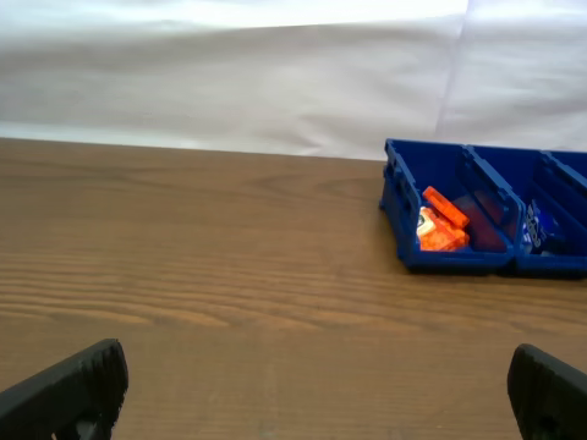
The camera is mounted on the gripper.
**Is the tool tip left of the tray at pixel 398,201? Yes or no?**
yes

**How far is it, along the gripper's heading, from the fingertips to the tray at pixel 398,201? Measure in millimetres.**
314 mm

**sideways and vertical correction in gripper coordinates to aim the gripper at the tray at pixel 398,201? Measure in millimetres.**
right: 72 mm; down: 92 mm

